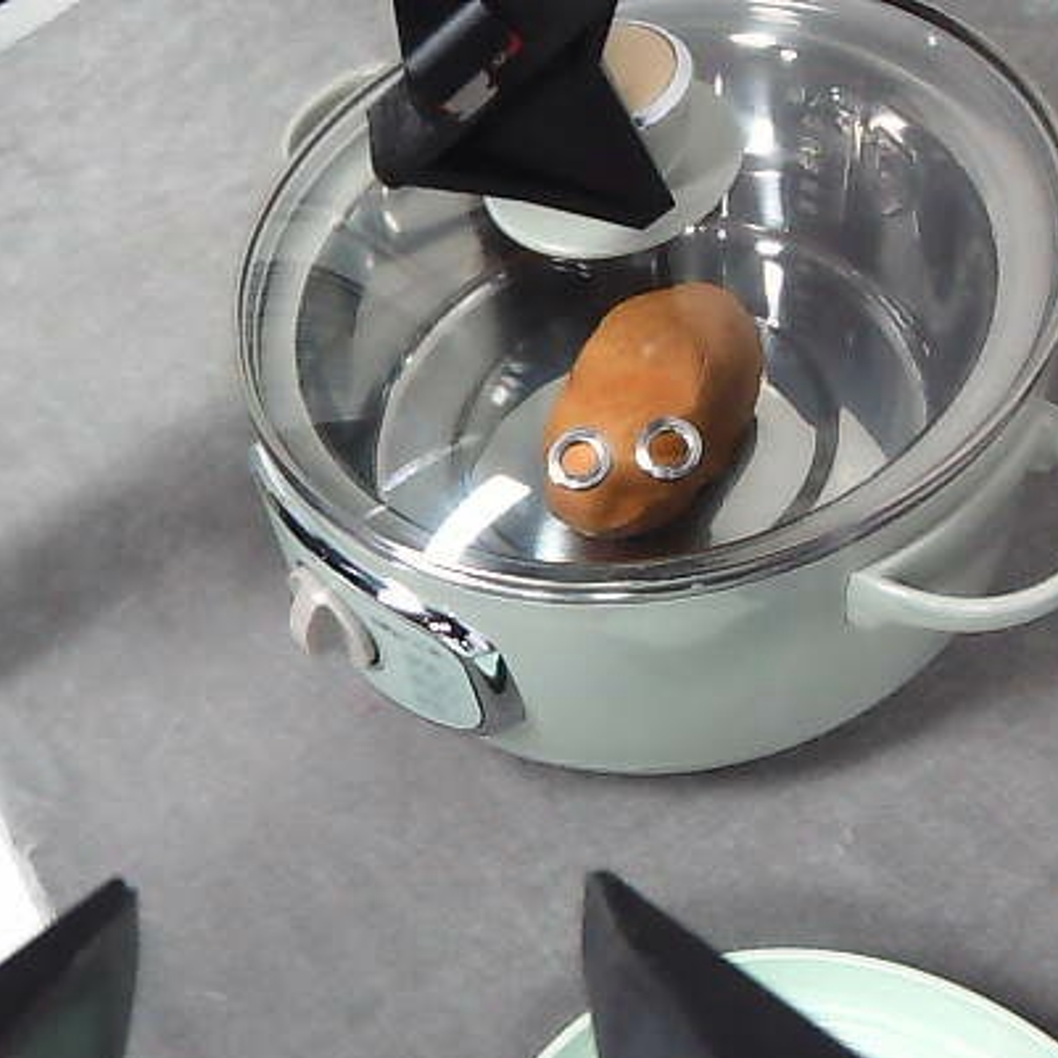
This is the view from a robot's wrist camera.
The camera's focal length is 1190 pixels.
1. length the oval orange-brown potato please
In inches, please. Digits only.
3.5
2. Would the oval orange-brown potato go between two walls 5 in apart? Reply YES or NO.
YES.
